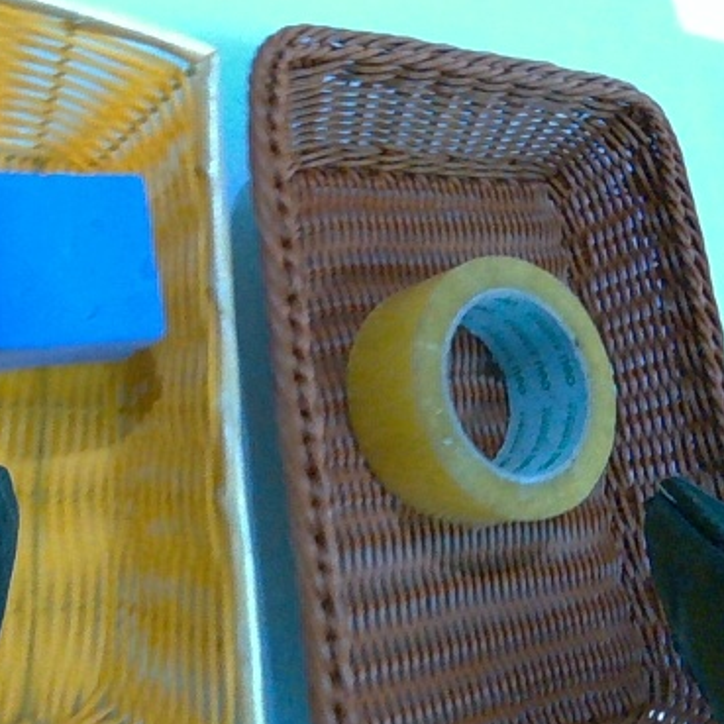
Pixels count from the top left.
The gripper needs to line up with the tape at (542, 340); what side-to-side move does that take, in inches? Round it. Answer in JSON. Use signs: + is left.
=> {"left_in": -5}
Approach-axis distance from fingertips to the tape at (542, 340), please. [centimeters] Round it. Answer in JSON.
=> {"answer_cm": 23}
